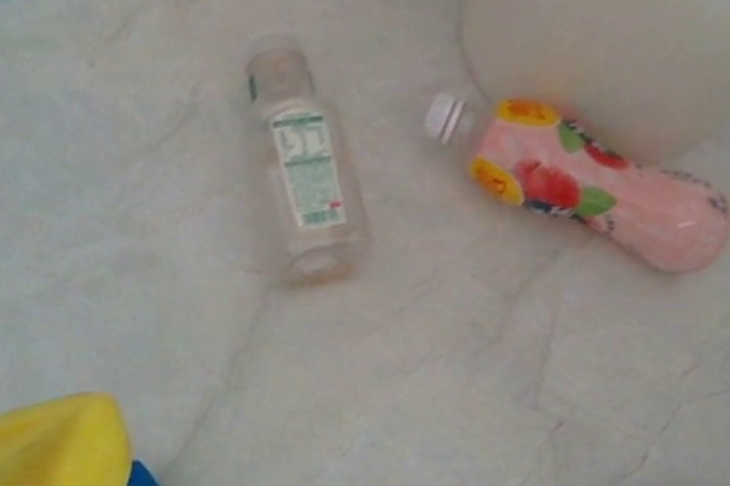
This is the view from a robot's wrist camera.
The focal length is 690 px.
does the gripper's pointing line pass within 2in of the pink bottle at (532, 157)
No.
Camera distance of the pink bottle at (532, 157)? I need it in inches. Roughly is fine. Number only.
17
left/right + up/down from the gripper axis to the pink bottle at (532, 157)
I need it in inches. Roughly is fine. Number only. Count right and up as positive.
2, -4
